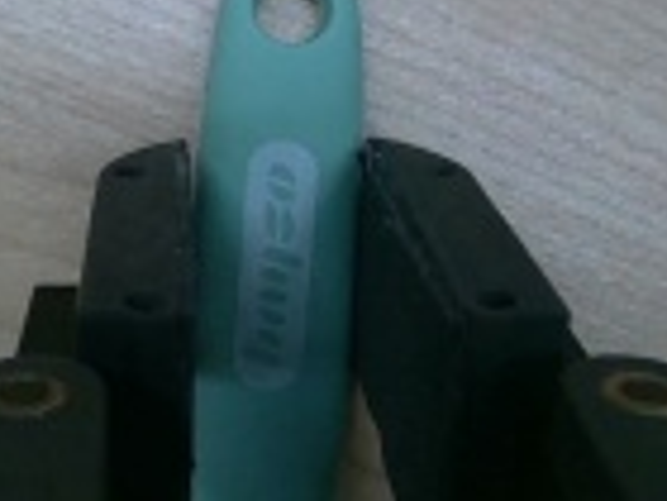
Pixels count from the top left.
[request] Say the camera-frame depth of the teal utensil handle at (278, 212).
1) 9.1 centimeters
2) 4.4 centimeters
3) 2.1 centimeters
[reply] 1
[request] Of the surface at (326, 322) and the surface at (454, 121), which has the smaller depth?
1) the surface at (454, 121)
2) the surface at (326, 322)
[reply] 2
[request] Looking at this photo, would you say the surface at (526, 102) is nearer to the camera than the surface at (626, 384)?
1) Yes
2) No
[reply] 2
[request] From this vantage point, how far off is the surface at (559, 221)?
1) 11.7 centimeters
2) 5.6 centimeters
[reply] 1
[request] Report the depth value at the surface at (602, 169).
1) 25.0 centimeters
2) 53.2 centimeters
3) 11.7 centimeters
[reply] 3
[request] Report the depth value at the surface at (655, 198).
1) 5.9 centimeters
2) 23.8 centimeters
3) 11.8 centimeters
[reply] 3
